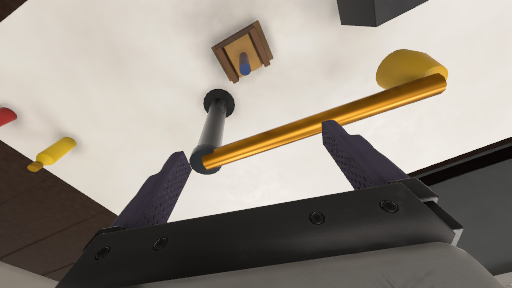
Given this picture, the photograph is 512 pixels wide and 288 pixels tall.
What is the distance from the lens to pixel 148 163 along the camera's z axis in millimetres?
718

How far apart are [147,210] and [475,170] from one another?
278.8cm

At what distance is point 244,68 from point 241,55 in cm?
10.0

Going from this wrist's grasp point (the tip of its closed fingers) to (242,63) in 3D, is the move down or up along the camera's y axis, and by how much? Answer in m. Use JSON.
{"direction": "up", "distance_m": 0.151}

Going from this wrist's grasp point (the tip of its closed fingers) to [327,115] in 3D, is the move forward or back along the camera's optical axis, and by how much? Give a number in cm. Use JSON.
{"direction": "forward", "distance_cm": 16.6}

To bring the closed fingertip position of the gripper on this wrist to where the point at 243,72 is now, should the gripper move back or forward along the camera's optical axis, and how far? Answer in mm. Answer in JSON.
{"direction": "forward", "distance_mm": 196}

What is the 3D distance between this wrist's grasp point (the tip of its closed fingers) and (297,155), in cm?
62.3

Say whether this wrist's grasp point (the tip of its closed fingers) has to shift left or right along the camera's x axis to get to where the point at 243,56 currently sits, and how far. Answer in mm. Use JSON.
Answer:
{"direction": "left", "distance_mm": 24}

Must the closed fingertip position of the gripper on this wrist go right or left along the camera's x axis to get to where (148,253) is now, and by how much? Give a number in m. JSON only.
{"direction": "left", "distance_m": 0.031}

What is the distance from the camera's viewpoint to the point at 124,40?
49.4 cm

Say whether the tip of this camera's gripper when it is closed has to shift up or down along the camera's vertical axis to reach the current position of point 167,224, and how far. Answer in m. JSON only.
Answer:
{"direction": "down", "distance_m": 0.026}

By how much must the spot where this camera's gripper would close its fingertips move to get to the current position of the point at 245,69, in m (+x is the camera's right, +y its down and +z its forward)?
(-0.017, -0.140, 0.194)

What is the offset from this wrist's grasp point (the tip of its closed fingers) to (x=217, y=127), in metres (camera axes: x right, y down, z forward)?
(-0.086, -0.041, 0.283)

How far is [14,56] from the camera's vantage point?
495 mm

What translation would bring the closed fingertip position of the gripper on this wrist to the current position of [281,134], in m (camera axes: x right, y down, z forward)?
(0.047, -0.019, 0.175)

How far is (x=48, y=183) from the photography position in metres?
1.721

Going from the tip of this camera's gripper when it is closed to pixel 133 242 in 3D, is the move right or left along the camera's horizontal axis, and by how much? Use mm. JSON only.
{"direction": "left", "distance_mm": 39}

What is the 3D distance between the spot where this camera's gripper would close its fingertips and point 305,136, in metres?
0.199

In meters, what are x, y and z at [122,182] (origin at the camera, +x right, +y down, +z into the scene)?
(-0.540, 0.156, 0.761)
